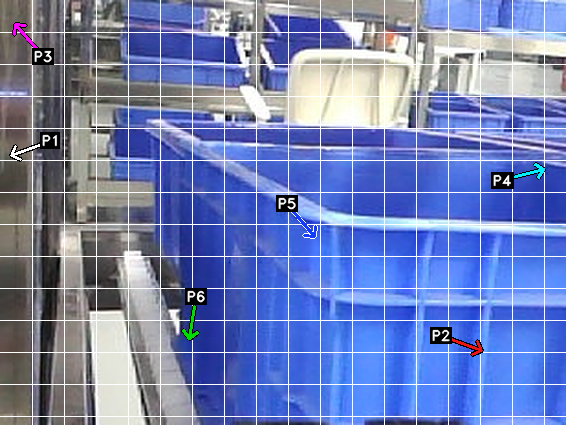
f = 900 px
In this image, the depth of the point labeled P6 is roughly 62.3 centimetres.
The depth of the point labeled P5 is 33.9 centimetres.
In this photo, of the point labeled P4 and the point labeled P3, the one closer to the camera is the point labeled P3.
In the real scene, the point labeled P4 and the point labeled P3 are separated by 55.6 centimetres, point to point.
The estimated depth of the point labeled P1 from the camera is 29.7 centimetres.
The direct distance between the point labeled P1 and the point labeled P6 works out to 34.3 centimetres.
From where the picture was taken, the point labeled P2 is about 33.4 centimetres away.
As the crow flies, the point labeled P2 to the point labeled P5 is 7.5 centimetres.
